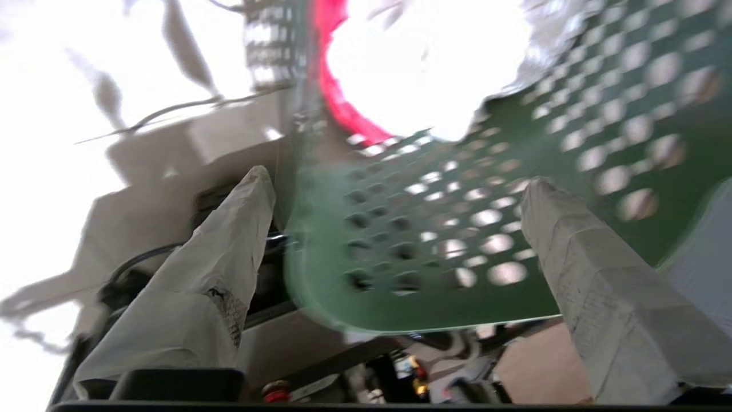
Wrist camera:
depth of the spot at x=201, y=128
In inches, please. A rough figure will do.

19 in.

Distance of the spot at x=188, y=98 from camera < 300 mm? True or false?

False.

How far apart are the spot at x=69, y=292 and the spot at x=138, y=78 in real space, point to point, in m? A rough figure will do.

0.32 m.

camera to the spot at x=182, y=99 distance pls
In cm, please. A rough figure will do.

45 cm.

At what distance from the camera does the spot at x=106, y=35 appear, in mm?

381 mm.

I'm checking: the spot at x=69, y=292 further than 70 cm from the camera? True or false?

False.

